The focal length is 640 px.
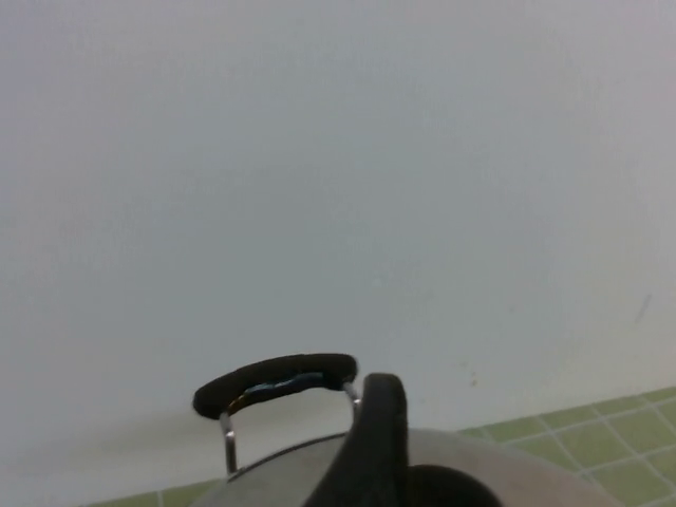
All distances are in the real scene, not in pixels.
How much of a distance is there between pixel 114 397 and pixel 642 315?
16.84 inches

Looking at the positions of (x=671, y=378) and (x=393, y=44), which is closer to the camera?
(x=393, y=44)

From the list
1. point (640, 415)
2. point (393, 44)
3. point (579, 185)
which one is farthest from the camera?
point (640, 415)

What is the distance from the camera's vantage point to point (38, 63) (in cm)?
32.7

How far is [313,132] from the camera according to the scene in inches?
15.29

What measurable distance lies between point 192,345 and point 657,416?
42.1 cm

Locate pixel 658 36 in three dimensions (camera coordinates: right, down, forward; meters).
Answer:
(0.224, -0.156, 0.442)

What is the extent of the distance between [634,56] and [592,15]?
4.9 cm

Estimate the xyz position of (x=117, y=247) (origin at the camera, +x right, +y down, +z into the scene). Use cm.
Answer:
(-12.8, -0.9, 37.9)

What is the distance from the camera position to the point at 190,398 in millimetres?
440

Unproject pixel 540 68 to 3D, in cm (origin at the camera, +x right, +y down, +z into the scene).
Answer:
(13.5, -12.8, 42.2)

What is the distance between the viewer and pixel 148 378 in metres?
0.422

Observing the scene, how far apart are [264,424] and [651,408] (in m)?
0.360

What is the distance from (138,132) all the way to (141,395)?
0.176 meters

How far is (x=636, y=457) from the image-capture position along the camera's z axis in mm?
526

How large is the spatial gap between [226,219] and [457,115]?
6.44 inches

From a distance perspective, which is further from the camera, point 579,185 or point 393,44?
point 579,185

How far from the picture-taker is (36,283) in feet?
1.223

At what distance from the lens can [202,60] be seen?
0.351 m

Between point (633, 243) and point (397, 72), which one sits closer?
point (397, 72)

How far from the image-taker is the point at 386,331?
0.468 meters

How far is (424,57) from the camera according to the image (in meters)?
0.393

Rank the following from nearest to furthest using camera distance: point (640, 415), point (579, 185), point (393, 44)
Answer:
point (393, 44), point (579, 185), point (640, 415)
